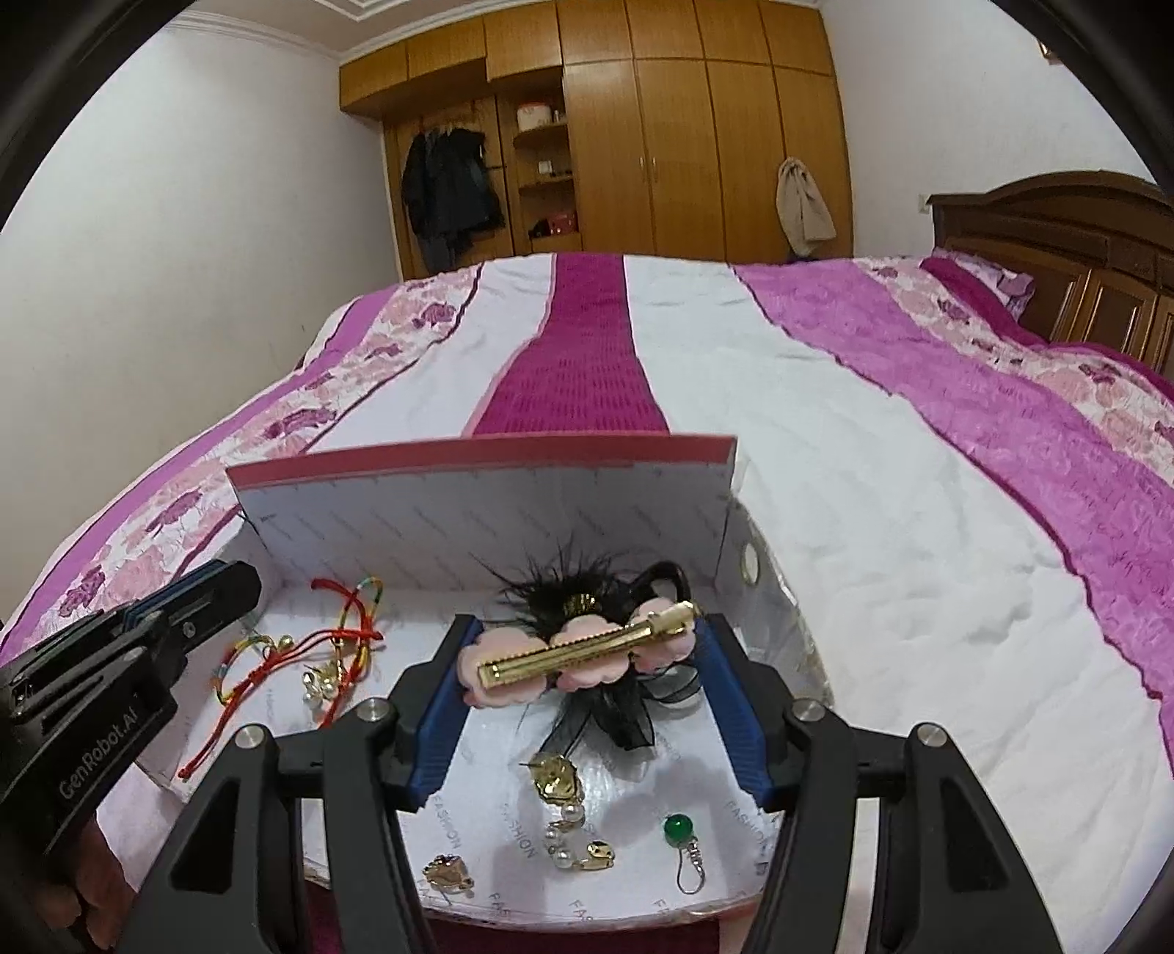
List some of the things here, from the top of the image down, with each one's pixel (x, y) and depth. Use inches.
1. black jacket: [448, 196]; 90.6 in
2. beige coat: [805, 219]; 72.8 in
3. white cardboard box: [432, 520]; 8.1 in
4. black feather hair tie: [544, 602]; 6.6 in
5. gold hair claw: [673, 621]; 4.3 in
6. pearl earring: [556, 781]; 5.3 in
7. green bead earring: [678, 828]; 4.5 in
8. gold hair claw: [447, 874]; 4.1 in

